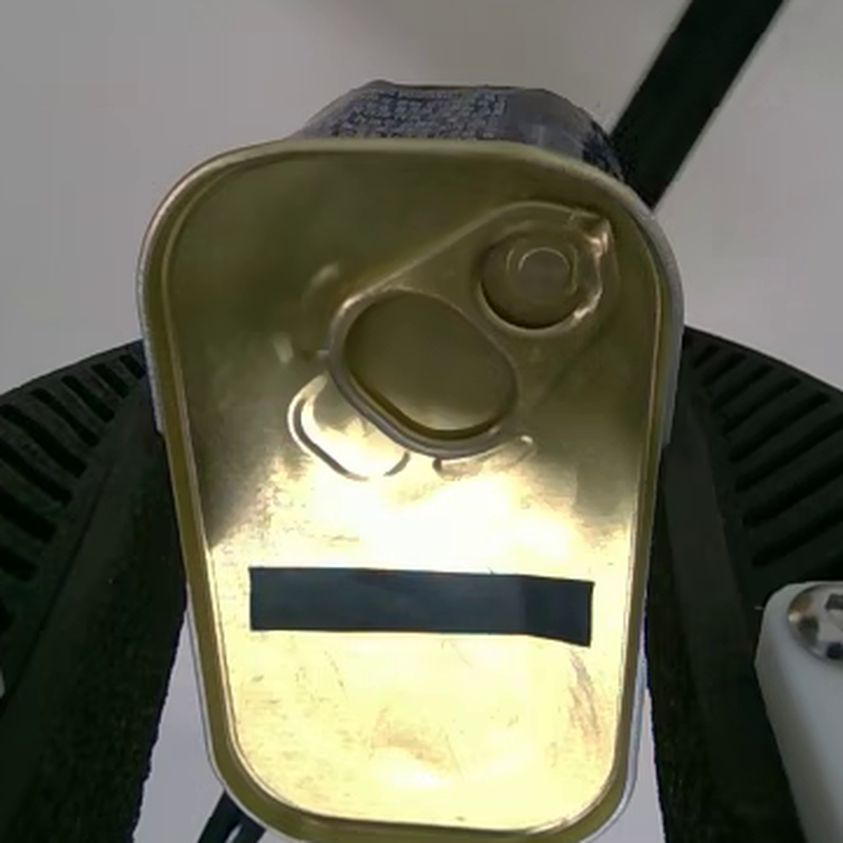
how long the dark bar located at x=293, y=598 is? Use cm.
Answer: Approx. 3.8 centimetres.
